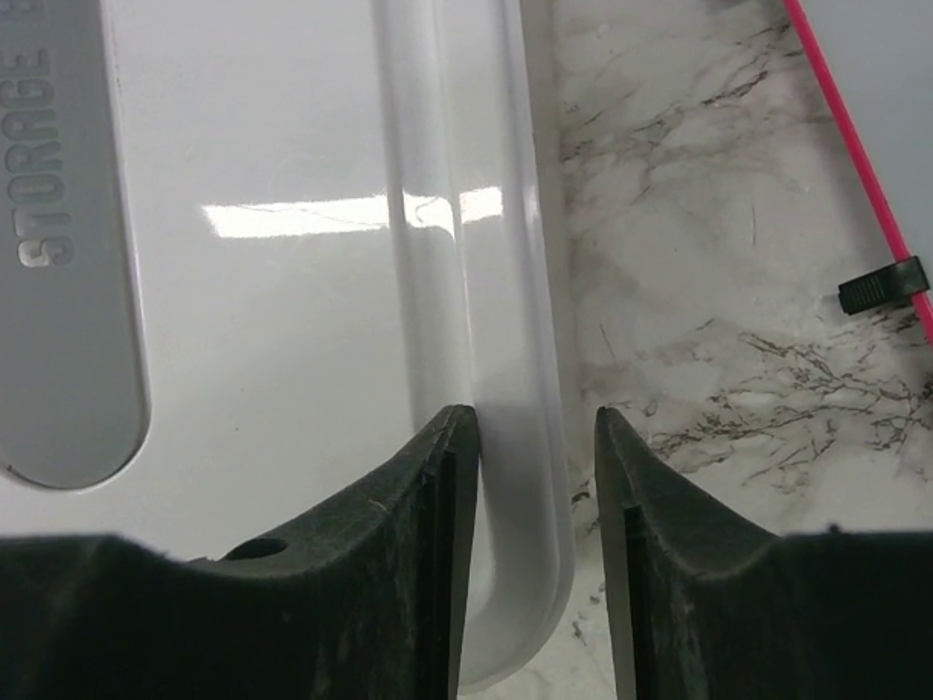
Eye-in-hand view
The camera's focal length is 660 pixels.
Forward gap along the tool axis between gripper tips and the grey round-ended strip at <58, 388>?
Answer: 0.7 inches
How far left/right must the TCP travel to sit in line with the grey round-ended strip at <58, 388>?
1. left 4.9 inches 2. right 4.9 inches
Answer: 1
